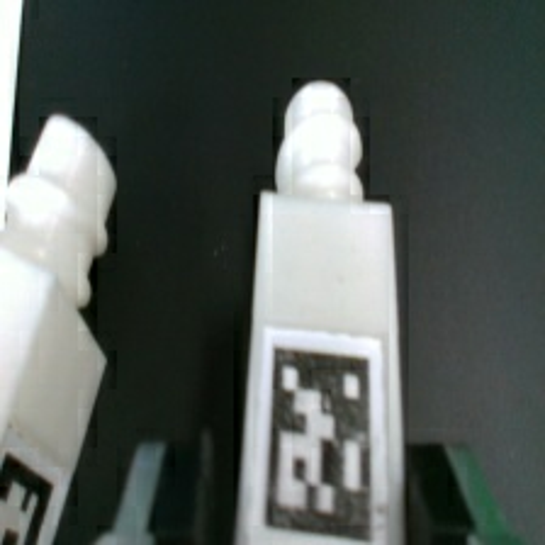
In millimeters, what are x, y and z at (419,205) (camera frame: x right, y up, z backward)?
(46, 11, -125)

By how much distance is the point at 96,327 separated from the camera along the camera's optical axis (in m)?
0.112

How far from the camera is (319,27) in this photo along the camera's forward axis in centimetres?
14.4

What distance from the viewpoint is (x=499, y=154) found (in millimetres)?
130

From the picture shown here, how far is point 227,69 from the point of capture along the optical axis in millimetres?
138

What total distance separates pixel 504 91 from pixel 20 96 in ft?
0.558

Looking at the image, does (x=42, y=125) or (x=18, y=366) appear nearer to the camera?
(x=18, y=366)

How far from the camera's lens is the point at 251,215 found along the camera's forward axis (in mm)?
123

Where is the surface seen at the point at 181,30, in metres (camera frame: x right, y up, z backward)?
(-0.035, 0.050, -0.143)

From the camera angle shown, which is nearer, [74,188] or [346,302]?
[346,302]

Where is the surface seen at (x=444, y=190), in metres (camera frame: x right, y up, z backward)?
(0.055, 0.014, -0.126)

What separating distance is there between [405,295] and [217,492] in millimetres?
63

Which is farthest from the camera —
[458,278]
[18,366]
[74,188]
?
[458,278]

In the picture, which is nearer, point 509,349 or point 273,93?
point 509,349

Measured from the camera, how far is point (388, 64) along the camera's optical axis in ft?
0.458

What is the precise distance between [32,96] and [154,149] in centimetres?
4.6

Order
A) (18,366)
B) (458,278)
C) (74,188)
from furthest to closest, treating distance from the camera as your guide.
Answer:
(458,278) → (74,188) → (18,366)

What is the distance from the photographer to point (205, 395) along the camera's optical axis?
0.351 feet

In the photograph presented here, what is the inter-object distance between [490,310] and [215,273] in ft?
0.272

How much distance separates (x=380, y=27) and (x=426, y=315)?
2.59 inches

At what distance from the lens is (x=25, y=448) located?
0.262 ft

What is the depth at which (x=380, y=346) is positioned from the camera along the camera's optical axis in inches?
2.93
